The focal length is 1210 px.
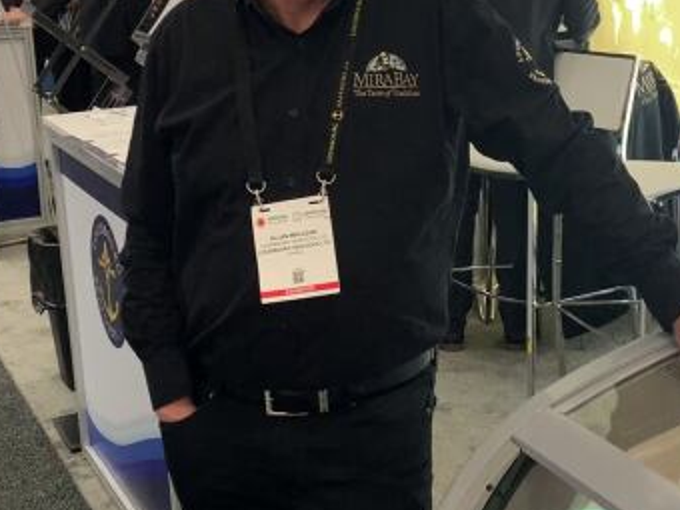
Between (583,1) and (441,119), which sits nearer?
(441,119)

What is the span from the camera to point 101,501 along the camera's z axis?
10.6 feet

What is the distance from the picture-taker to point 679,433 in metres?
1.24

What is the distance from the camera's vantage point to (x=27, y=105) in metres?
5.48

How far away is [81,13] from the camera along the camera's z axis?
3.86 metres

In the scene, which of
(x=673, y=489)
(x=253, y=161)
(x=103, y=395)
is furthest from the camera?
(x=103, y=395)

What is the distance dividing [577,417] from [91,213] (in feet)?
5.89

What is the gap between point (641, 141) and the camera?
4.08m

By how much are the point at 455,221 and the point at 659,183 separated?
1841mm

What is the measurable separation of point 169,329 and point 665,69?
133 inches

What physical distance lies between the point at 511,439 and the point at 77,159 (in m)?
1.77

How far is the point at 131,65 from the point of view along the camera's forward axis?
494 centimetres

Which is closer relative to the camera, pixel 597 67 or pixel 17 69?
pixel 597 67

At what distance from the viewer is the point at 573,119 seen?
154cm

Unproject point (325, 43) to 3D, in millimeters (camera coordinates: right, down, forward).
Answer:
(-18, -262, 1491)

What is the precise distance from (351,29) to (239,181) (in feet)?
0.76

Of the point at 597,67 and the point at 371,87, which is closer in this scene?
the point at 371,87

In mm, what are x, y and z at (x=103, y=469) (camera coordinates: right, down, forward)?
(-623, 563, 3274)

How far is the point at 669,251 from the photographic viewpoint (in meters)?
1.42

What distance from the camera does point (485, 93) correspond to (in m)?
1.50

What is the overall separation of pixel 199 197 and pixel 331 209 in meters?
0.18

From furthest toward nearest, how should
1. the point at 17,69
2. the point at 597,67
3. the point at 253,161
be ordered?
the point at 17,69, the point at 597,67, the point at 253,161

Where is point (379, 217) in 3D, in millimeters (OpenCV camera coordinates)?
(48, -47, 1485)
